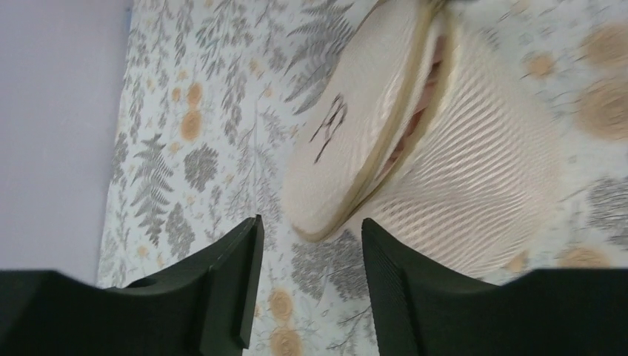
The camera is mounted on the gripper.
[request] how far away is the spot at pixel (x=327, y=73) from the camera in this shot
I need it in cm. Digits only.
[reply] 31.3
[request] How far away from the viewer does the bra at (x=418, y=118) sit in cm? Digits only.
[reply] 13.0
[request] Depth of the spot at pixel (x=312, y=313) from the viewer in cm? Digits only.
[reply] 30.3
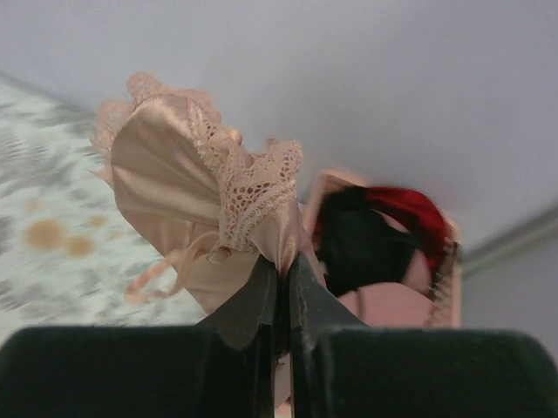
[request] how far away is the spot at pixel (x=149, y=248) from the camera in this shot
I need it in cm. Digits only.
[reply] 46.5
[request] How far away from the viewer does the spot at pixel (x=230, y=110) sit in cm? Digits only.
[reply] 46.0
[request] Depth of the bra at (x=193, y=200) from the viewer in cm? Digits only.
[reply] 14.9
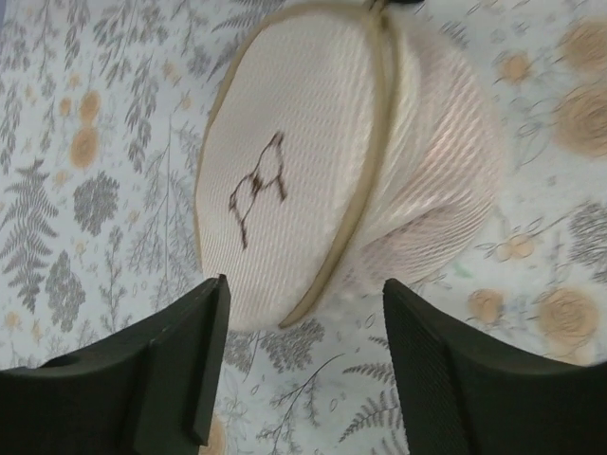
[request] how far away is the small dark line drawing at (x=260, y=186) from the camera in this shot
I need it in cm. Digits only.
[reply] 18.9
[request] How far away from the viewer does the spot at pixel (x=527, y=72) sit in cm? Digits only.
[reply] 23.1
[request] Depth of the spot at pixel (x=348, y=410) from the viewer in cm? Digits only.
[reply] 25.5
